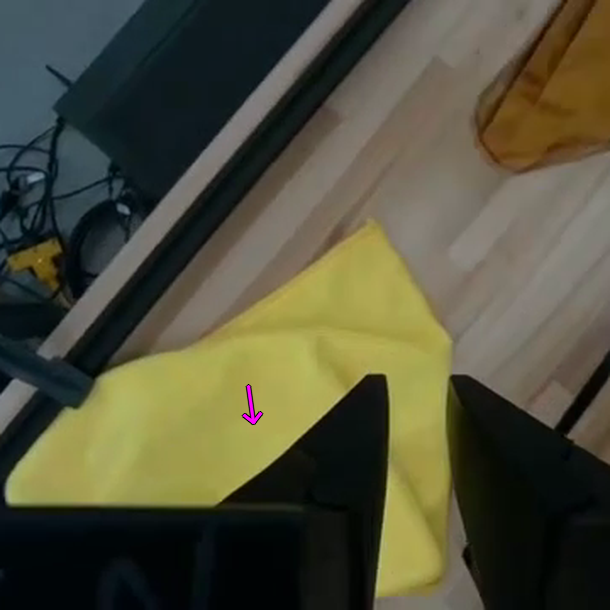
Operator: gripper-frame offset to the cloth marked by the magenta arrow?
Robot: Go 9.4 centimeters to the left, 14.3 centimeters down and 22.7 centimeters forward.
